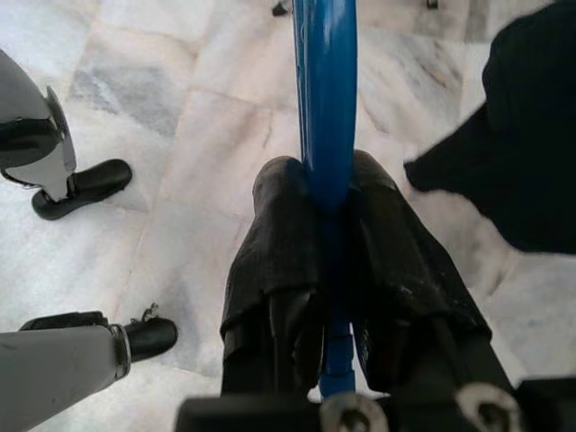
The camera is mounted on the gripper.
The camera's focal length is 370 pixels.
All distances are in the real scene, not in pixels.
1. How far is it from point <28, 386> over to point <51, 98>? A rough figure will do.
roughly 29 cm
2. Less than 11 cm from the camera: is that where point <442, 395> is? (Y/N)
Y
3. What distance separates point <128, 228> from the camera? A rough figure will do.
Estimated at 73 cm.
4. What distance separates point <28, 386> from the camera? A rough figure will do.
Point <28, 386> sits about 26 cm away.
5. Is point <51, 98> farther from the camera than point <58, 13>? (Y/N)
N
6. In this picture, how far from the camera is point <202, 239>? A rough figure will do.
Its depth is about 74 cm.
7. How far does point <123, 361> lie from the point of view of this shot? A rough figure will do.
39 cm, roughly.
